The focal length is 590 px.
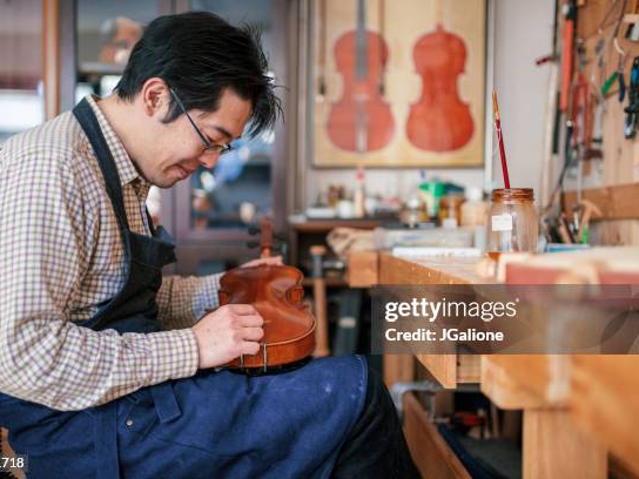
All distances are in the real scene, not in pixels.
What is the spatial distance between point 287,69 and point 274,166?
49 cm

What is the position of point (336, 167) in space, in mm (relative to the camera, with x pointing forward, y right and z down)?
(3448, 99, -423)

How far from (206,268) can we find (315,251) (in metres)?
0.57

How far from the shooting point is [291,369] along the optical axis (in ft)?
3.74

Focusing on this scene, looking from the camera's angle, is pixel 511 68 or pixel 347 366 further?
pixel 511 68

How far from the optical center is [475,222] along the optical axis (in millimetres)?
2301

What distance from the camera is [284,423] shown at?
1.03 metres

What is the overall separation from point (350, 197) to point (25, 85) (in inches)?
68.9

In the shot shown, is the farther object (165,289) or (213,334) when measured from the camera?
(165,289)

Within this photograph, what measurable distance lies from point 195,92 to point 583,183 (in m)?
1.72

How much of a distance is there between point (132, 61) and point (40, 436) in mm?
764

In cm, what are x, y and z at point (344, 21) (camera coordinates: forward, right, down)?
(336, 14, -124)

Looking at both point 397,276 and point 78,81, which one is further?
point 78,81

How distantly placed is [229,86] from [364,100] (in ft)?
7.43

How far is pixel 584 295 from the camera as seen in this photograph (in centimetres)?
60

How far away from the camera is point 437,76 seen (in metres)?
3.39

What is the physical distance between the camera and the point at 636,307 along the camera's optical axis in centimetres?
72

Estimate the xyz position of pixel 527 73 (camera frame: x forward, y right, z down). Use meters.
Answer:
(3.14, 1.10, -0.88)

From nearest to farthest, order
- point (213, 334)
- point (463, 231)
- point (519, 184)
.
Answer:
point (213, 334), point (463, 231), point (519, 184)

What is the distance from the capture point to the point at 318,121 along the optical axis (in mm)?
3409

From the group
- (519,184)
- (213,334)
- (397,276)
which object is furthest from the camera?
(519,184)

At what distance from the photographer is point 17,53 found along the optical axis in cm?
281

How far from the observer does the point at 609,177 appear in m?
2.10
